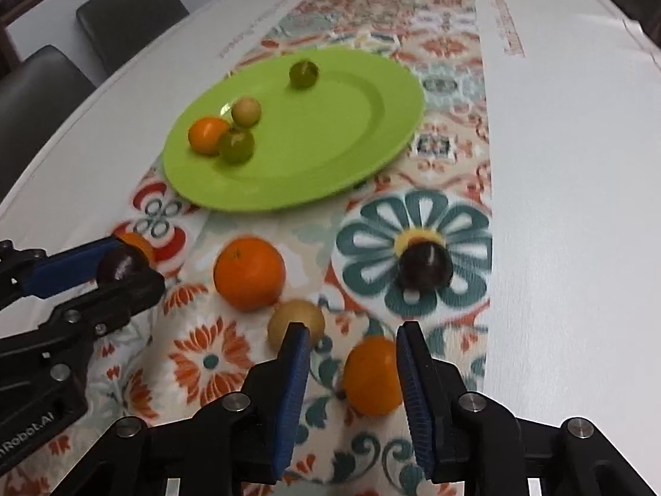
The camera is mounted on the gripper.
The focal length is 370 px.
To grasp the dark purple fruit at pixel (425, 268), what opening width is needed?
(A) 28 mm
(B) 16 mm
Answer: A
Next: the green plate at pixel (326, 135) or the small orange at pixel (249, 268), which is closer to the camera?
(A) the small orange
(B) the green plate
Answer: A
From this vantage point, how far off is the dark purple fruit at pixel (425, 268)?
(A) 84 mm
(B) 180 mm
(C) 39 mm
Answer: B
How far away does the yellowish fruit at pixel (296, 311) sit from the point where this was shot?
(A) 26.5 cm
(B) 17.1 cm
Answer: B
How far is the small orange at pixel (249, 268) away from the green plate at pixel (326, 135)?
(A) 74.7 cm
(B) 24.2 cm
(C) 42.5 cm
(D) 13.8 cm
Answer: D
